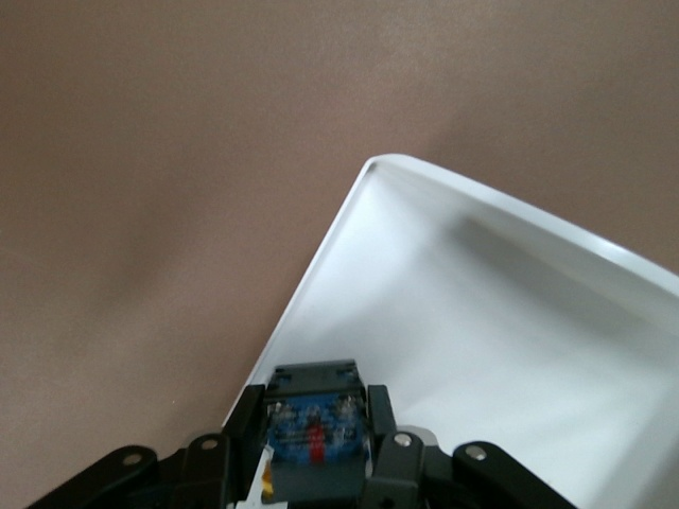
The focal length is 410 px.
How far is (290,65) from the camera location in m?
0.223

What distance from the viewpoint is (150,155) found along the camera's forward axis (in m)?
0.226

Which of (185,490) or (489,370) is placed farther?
(489,370)

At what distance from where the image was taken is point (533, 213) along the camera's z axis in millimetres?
211

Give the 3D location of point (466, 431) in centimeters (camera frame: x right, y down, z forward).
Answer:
(6.8, 9.6, 22.5)

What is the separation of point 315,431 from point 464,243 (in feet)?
0.440

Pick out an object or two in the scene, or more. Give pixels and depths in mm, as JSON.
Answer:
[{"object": "button", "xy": [315, 429], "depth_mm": 124}]

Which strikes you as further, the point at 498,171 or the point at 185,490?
the point at 498,171

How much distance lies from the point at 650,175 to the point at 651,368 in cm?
11.2

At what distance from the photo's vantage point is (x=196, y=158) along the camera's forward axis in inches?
8.93

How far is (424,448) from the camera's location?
0.377ft

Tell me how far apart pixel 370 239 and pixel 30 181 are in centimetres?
19.1

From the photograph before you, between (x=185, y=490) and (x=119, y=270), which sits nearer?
(x=185, y=490)

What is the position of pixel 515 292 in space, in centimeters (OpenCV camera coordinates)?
(9.3, 1.9, 22.0)

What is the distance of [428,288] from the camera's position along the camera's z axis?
0.731ft

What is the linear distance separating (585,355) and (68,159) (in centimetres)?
30.4

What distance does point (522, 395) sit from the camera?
224 mm

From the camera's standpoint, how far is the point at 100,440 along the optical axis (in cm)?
24.6
